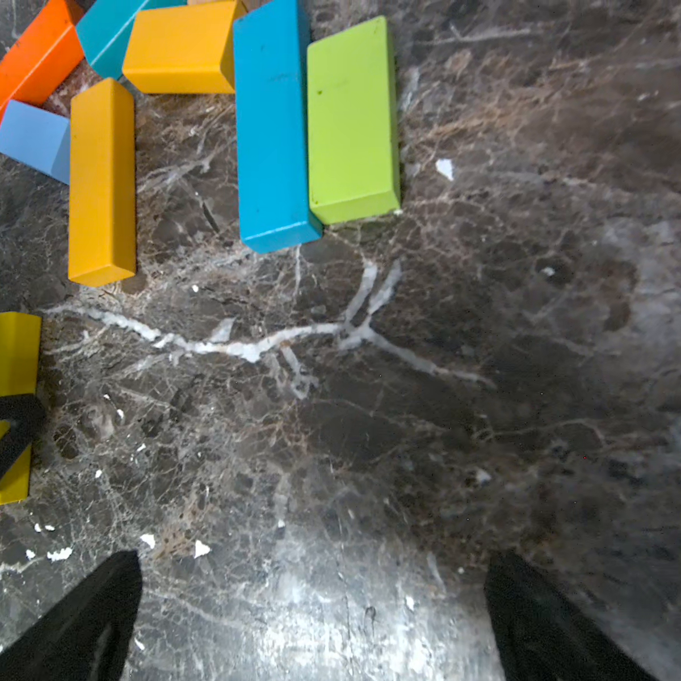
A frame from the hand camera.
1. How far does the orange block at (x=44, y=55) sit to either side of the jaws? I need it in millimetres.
Estimate: 148 mm to the left.
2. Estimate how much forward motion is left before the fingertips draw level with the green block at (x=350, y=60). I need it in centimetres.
10.2 cm in the pointing direction.
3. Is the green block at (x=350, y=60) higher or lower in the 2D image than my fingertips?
The green block at (x=350, y=60) is higher in the 2D image.
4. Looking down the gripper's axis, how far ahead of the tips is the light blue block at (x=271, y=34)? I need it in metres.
0.124 m in the pointing direction.
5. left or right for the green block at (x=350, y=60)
Right, that's it.
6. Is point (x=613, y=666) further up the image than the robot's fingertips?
No.
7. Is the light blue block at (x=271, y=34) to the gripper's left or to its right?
For the light blue block at (x=271, y=34), it's left.
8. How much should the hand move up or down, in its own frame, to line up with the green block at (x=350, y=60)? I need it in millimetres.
Go 113 mm up.
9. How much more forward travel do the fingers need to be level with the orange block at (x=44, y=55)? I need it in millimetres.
Approximately 193 mm.
